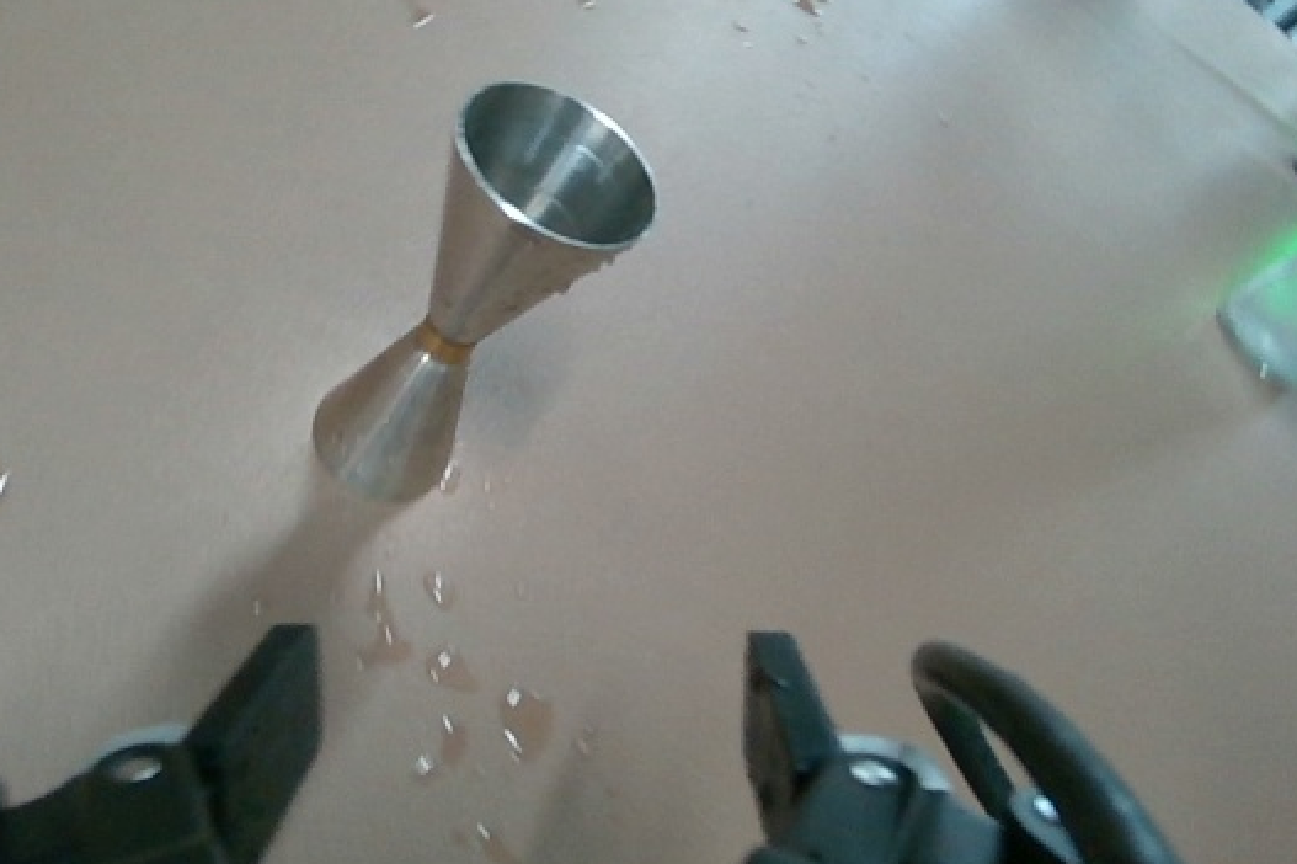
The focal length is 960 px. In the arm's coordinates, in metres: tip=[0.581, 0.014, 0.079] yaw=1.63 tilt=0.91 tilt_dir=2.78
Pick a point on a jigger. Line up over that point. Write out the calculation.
Jigger: at (490, 279)
Where the gripper would land: (384, 816)
Error right in the picture: about -0.018 m (measured parallel to the ground, though from here the point appears right of the landing spot)
Error up in the picture: about 0.083 m
Picture right, in the arm's axes = (cos(yaw), sin(yaw)) = (cos(1.63), sin(1.63)) = (-0.059, 0.998)
Picture up, in the arm's axes = (-sin(yaw), cos(yaw)) = (-0.998, -0.059)
Move = error right * picture right + error up * picture up = -0.018 * (-0.059, 0.998) + 0.083 * (-0.998, -0.059) = (-0.082, -0.023) m
Goal = tip + move = (0.581, 0.014) + (-0.082, -0.023) = (0.499, -0.009) m
Length of the move = sqrt((-0.082)^2 + (-0.023)^2) = 0.085 m
Already lined up (within 0.02 m)? 0.085 >= 0.02, so no
